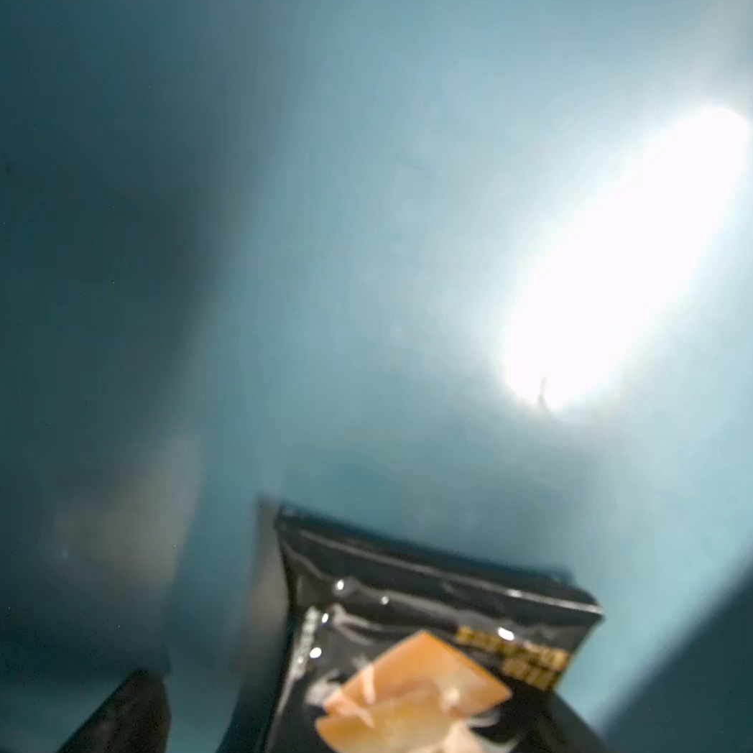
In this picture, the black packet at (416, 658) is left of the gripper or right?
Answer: right
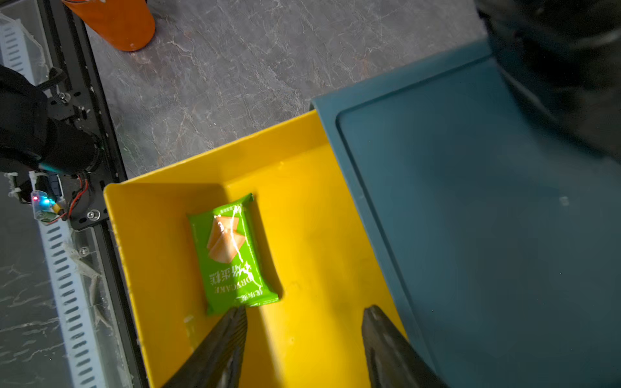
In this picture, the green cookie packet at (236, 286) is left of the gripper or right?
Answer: left
